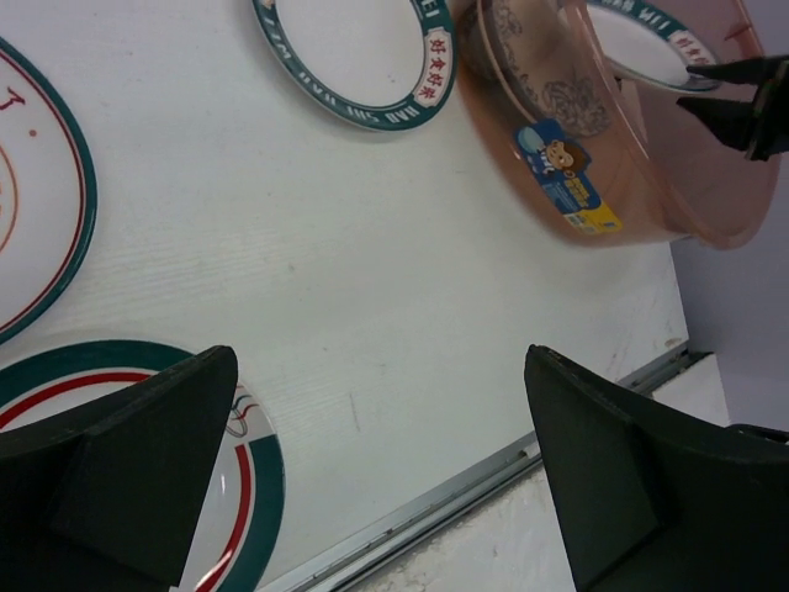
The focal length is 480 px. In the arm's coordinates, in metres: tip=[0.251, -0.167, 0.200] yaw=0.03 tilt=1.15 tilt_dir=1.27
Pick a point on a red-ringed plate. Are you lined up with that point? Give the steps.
Red-ringed plate: pixel (248, 469)
Spot straight below the gripper: (208, 369)
Gap right in the picture ≈ 0.027 m
Gap up in the picture ≈ -0.065 m
Picture right, in the arm's axes = (cos(yaw), sin(yaw)) = (cos(0.03), sin(0.03)) = (1.000, 0.030)
Picture up, in the arm's axes = (-sin(yaw), cos(yaw)) = (-0.030, 1.000)
Move = gap right × picture right + gap up × picture up = 0.027 × (1.000, 0.030) + (-0.065) × (-0.030, 1.000) = (0.029, -0.064) m
New position = tip + move = (0.251, -0.167) + (0.029, -0.064) = (0.280, -0.231) m
Length of the move = √(0.029² + (-0.064)²) = 0.070 m
Lined up (within 0.02 m)? 0.070 ≥ 0.02, so no
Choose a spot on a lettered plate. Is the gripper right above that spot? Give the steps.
Lettered plate: pixel (358, 62)
Spot straight below the gripper: (208, 369)
Gap right in the picture ≈ 0.105 m
Gap up in the picture ≈ 0.259 m
Picture right, in the arm's axes = (cos(yaw), sin(yaw)) = (cos(0.03), sin(0.03)) = (1.000, 0.030)
Picture up, in the arm's axes = (-sin(yaw), cos(yaw)) = (-0.030, 1.000)
Move = gap right × picture right + gap up × picture up = 0.105 × (1.000, 0.030) + 0.259 × (-0.030, 1.000) = (0.097, 0.262) m
New position = tip + move = (0.251, -0.167) + (0.097, 0.262) = (0.348, 0.095) m
Length of the move = √(0.097² + 0.262²) = 0.279 m
Lined up (within 0.02 m)? 0.279 ≥ 0.02, so no
